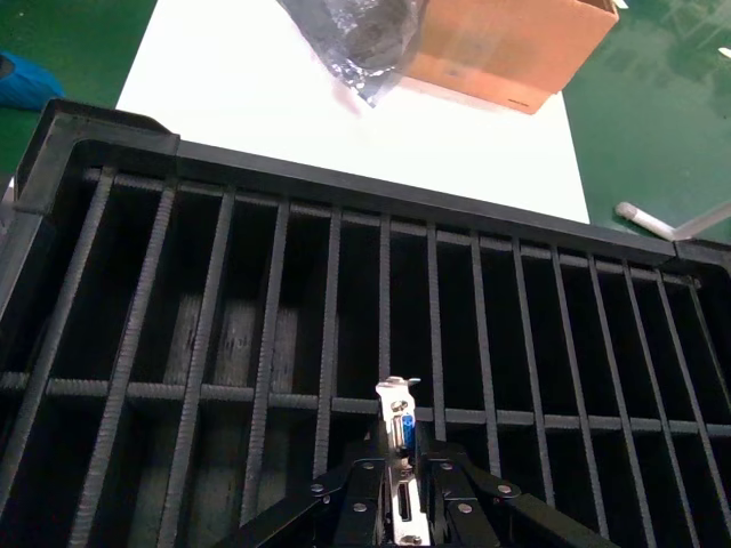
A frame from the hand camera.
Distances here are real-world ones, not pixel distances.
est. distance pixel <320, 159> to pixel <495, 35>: 26.9 cm
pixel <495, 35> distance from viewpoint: 54.7 cm
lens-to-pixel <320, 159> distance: 51.1 cm
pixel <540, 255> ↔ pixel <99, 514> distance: 36.4 cm
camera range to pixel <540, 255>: 39.3 cm
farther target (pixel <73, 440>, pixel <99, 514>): pixel <73, 440>
